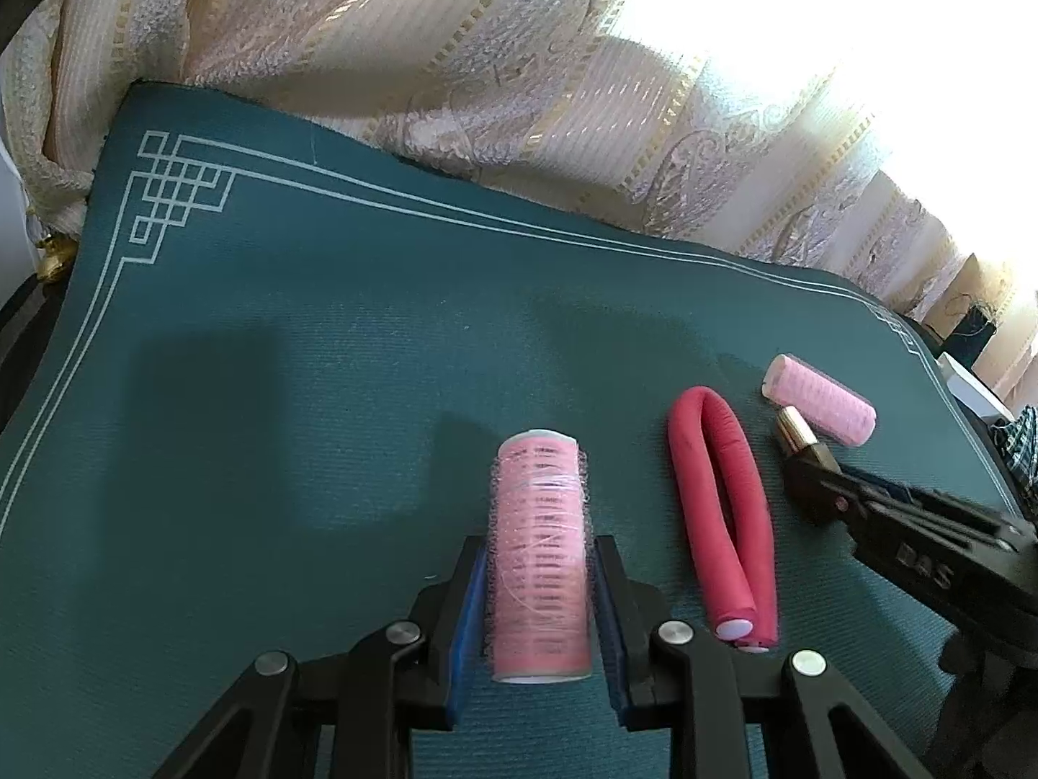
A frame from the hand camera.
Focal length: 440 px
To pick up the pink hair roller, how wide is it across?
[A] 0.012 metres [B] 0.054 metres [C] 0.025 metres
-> [C]
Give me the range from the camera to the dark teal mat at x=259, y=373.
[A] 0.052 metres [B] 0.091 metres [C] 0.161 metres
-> [C]
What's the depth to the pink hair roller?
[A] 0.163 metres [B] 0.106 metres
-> [B]
